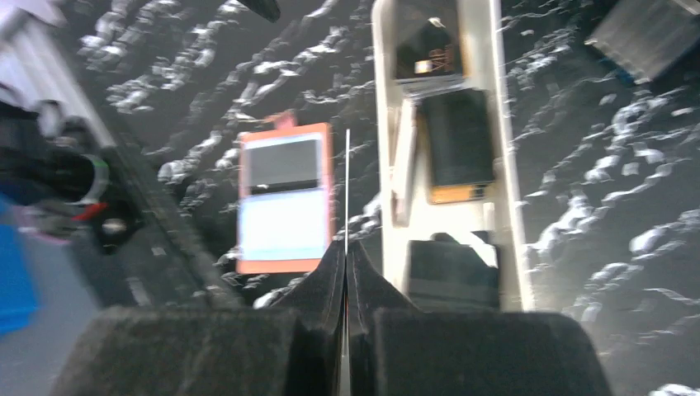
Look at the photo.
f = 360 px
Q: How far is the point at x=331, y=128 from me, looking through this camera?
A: about 38.2 centimetres
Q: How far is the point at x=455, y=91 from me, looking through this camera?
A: about 32.1 centimetres
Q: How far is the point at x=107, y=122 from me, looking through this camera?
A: about 43.6 centimetres
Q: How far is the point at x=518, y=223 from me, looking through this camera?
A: about 33.2 centimetres
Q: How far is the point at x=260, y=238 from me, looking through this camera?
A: about 37.1 centimetres
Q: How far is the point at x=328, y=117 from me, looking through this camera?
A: about 38.4 centimetres
